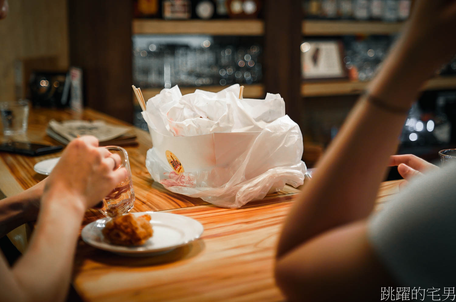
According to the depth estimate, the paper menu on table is 67.0 in from the camera.
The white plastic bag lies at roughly 42.7 in from the camera.
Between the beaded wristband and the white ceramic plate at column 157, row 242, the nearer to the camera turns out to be the beaded wristband.
